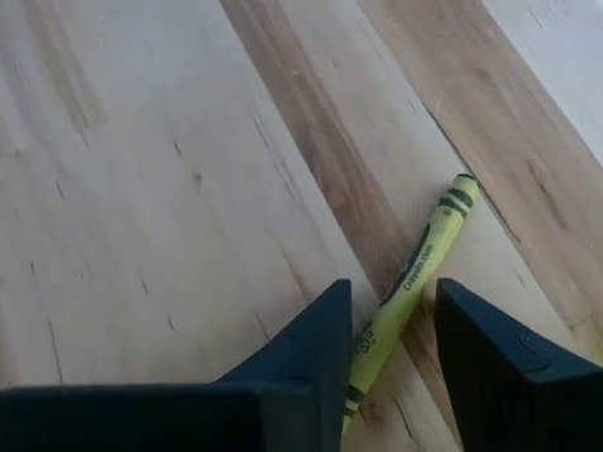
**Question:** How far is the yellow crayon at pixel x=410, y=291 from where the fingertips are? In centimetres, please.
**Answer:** 1.4 centimetres in a straight line.

